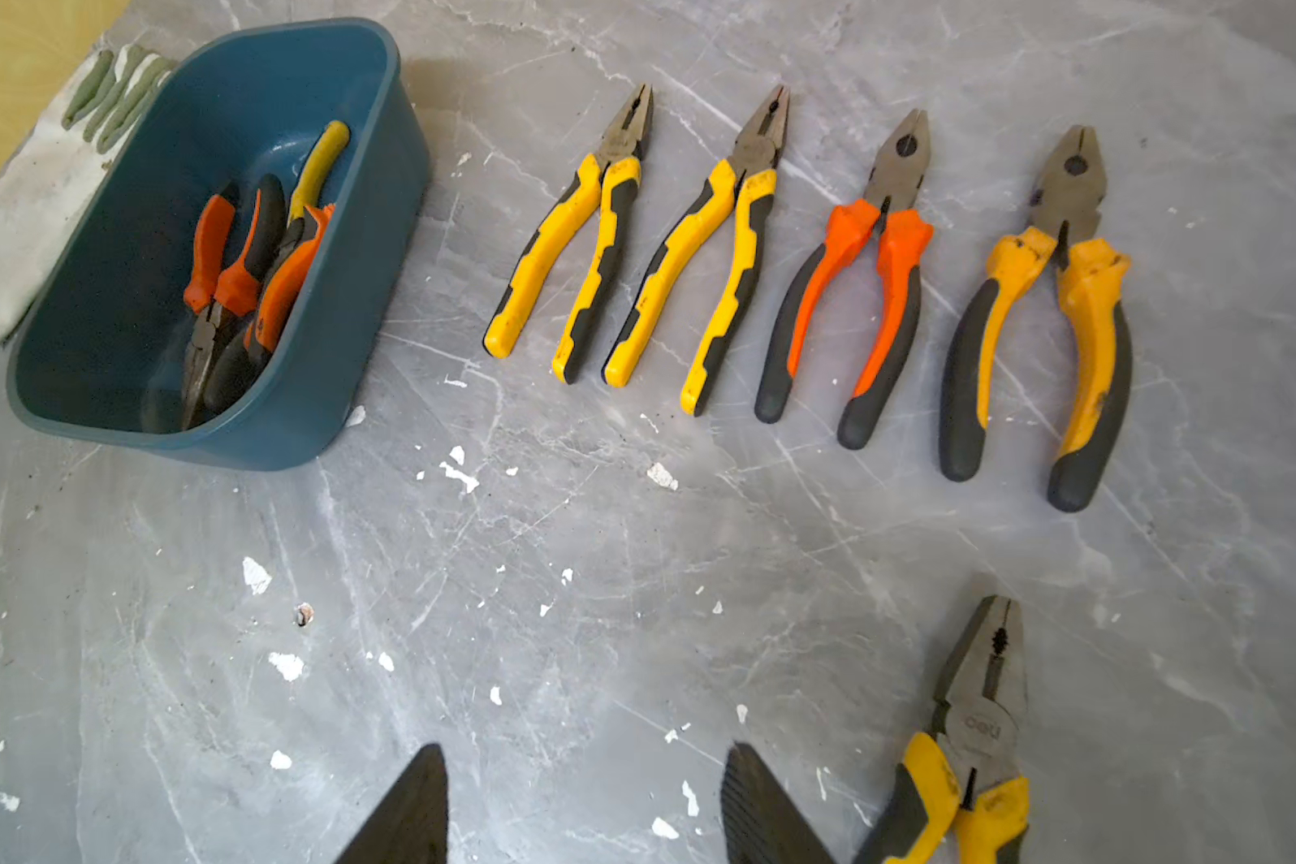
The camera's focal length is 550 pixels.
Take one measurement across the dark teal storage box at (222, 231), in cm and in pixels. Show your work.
True span: about 16.3 cm
Endpoints: (100, 186), (390, 295)
Span in pixels = sqrt((390 - 100)^2 + (295 - 186)^2) = 310 px
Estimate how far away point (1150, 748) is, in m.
0.18
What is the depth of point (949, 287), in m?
0.25
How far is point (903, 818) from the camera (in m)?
0.18
